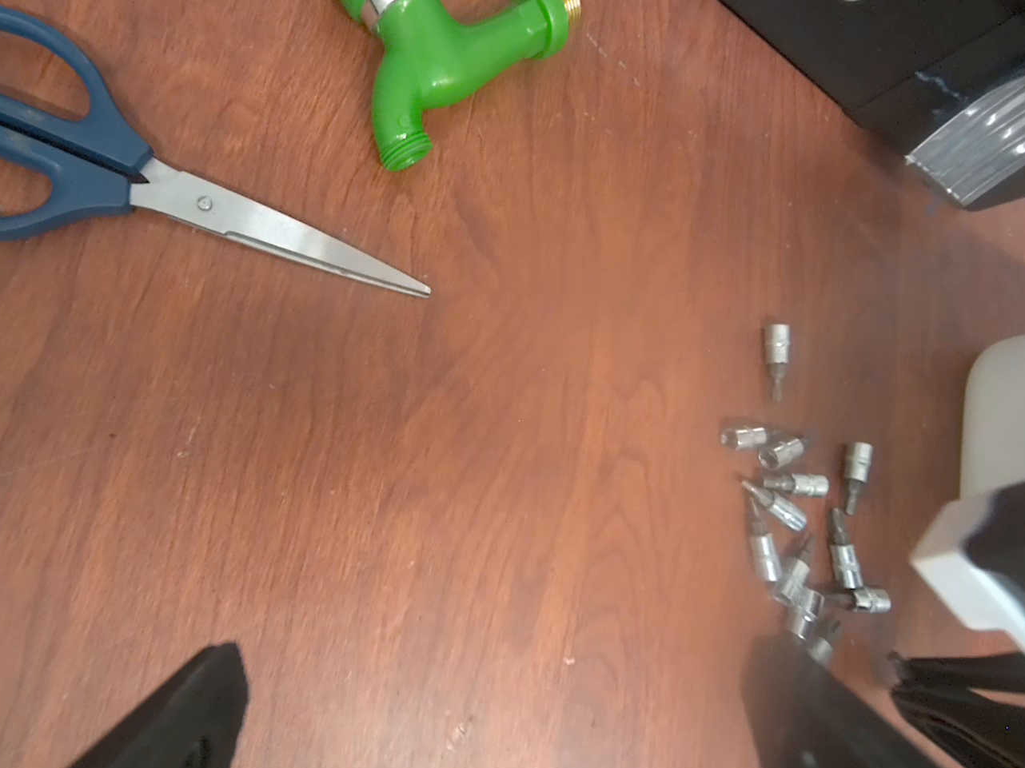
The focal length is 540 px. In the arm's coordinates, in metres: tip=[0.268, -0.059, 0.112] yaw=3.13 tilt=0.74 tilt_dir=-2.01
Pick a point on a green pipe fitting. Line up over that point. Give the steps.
Green pipe fitting: at (444, 57)
Spot straight below the gripper: (398, 562)
Error right in the image ≈ 0.006 m
Error up in the image ≈ 0.168 m
Image right, in the arm's axes = (cos(yaw), sin(yaw)) = (cos(3.13), sin(3.13)) = (-1.000, 0.012)
Image up, in the arm's axes = (-sin(yaw), cos(yaw)) = (-0.012, -1.000)
Move = error right * image right + error up * image up = 0.006 * (-1.000, 0.012) + 0.168 * (-0.012, -1.000) = (-0.008, -0.168) m
Target = tip + move = (0.268, -0.059) + (-0.008, -0.168) = (0.260, -0.227) m
Distance to move = sqrt((-0.008)^2 + (-0.168)^2) = 0.168 m
Lined up before moving (within 0.02 m)? 0.168 >= 0.02, so no
